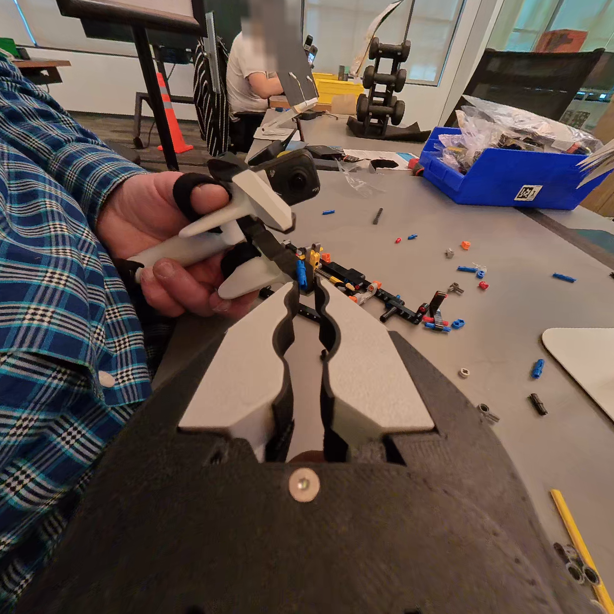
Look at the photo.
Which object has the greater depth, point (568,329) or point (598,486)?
Point (568,329).

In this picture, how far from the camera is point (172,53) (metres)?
Approximately 2.74 m.

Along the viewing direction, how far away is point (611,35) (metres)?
Approximately 3.62 m.

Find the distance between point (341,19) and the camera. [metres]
Approximately 3.63 m.

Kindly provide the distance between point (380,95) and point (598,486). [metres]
Approximately 1.35 m.

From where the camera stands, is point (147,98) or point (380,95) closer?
Point (380,95).

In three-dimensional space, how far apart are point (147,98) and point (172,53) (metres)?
Approximately 0.57 m.

